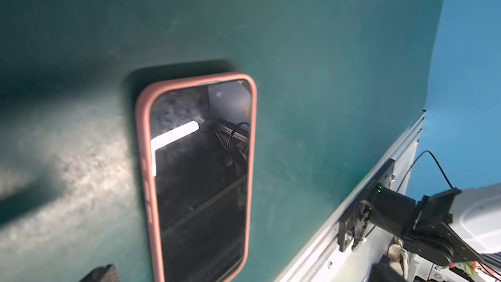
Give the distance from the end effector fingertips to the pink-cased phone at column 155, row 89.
The gap from the gripper tips to the pink-cased phone at column 155, row 89 is around 81 millimetres.

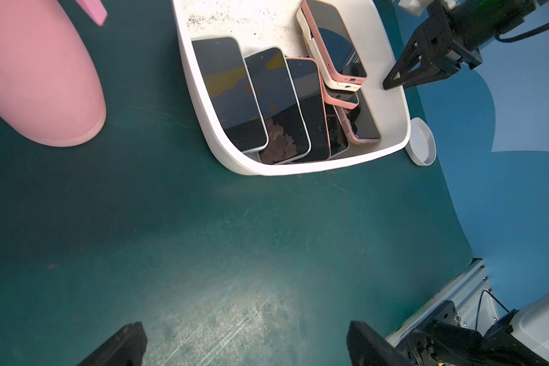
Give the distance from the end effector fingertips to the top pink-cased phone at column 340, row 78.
The gap from the gripper tips to the top pink-cased phone at column 340, row 78 is around 343 millimetres.

